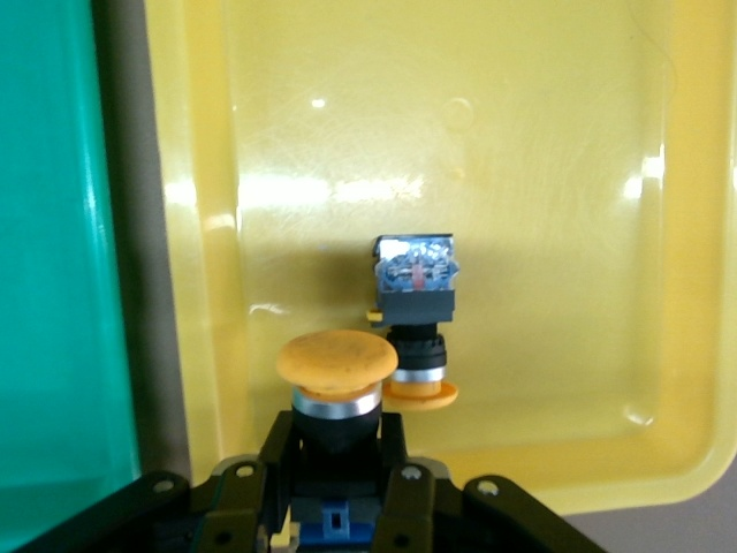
(1) What's farther from the viewpoint: pixel (495, 411) or the yellow-capped button at (336, 360)?
Solution: The more distant is pixel (495, 411).
(2) Camera-to-pixel (137, 248) range (centimeters)? A rough figure will do.
Solution: Its depth is about 21 cm.
(3) please estimate depth for pixel (61, 97)
In centimeters, please. A rough figure will do.
Solution: About 20 cm from the camera.
(4) Compute the depth of pixel (684, 20) in camera coordinates. In centimeters, please. A rough figure will do.
Solution: 22 cm, roughly.
(5) Report the depth value at pixel (461, 58). In centimeters, please. A rough figure will do.
Solution: 21 cm.
